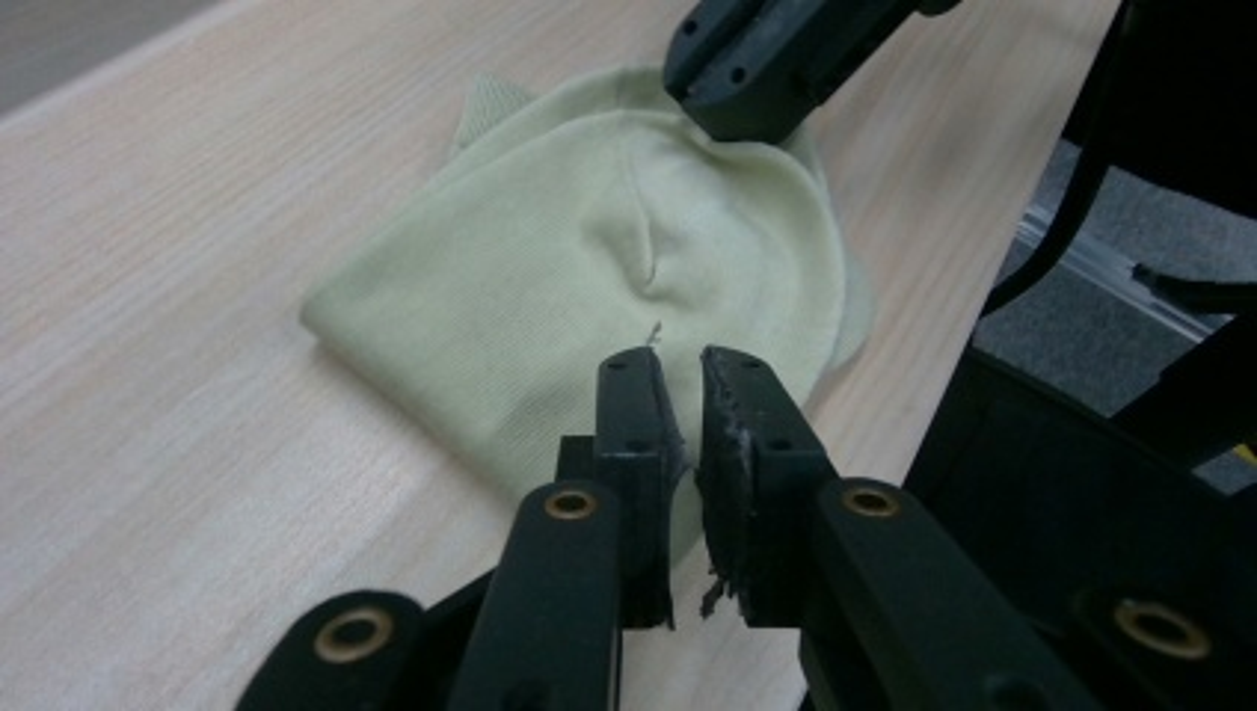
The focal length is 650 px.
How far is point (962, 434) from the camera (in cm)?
24.9
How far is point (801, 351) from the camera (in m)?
0.116
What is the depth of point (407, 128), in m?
0.152
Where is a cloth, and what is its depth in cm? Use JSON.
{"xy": [594, 253], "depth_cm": 11.3}
